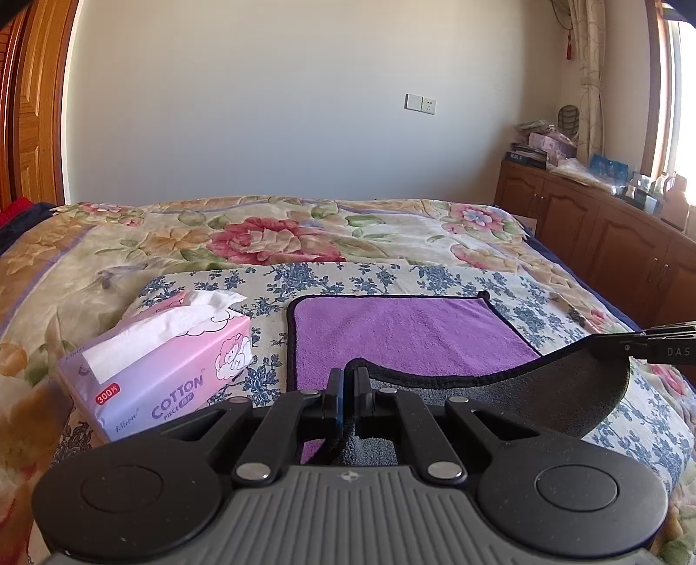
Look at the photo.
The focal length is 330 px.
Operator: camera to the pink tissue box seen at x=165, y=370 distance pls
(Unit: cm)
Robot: Approximately 19.0 centimeters.
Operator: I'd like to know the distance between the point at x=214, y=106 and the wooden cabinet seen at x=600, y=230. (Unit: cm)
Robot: Roughly 183.2 centimeters.
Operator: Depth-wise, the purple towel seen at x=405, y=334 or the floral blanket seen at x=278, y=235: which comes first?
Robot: The purple towel is the nearer one.
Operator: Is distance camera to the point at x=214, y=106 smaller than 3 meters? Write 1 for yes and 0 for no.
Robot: 1
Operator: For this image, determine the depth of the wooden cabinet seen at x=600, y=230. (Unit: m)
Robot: I'd estimate 1.053 meters.
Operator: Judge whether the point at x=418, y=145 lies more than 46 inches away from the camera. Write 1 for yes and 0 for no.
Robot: 1
